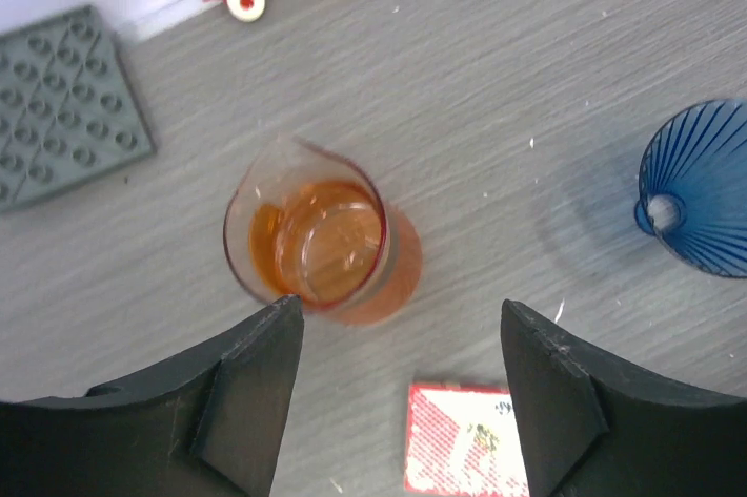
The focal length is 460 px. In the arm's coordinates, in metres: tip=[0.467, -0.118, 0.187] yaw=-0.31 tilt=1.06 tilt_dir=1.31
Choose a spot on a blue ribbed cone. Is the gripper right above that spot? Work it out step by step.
Blue ribbed cone: at (734, 181)
Where the gripper would land: (425, 324)
Gap right in the image ≈ 0.186 m
Gap up in the image ≈ 0.083 m
Image right, in the arm's axes = (cos(yaw), sin(yaw)) = (cos(-0.31), sin(-0.31)) = (0.952, -0.305)
Image up, in the arm's axes = (-sin(yaw), cos(yaw)) = (0.305, 0.952)
Move = gap right × image right + gap up × image up = 0.186 × (0.952, -0.305) + 0.083 × (0.305, 0.952) = (0.202, 0.022) m
Target = tip + move = (0.467, -0.118) + (0.202, 0.022) = (0.669, -0.096) m
Length of the move = √(0.202² + 0.022²) = 0.203 m
Lined up (within 0.02 m)? 0.203 ≥ 0.02, so no
